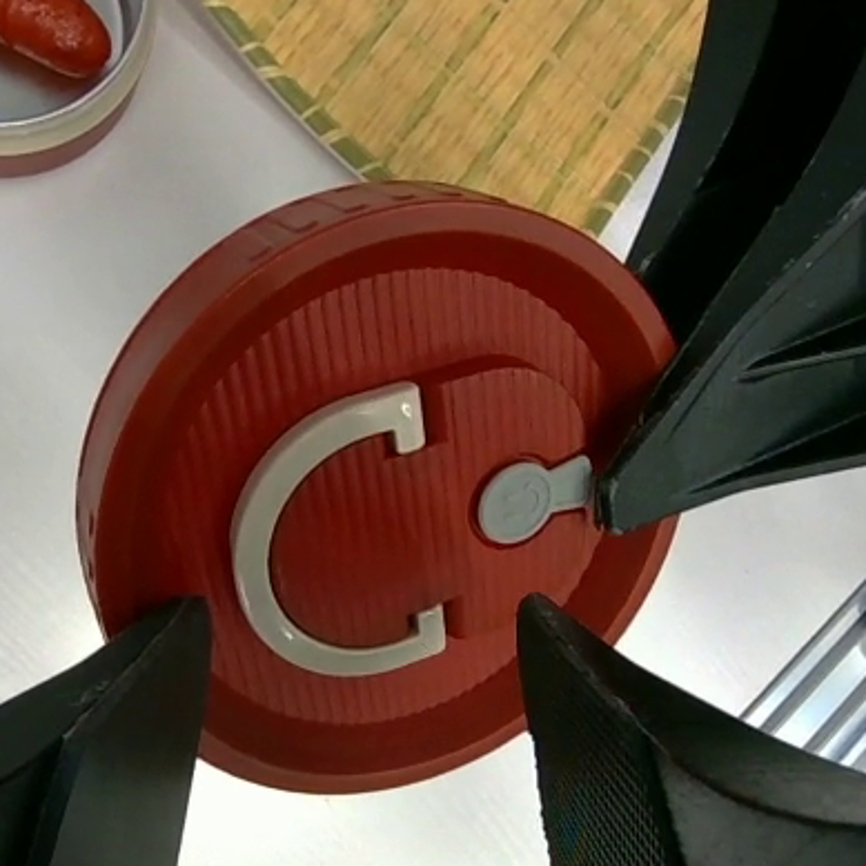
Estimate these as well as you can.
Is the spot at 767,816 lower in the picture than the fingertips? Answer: yes
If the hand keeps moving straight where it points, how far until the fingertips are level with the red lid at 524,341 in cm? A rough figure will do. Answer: approximately 4 cm
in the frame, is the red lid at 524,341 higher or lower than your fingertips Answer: higher
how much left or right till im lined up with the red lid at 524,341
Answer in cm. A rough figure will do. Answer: 3 cm right
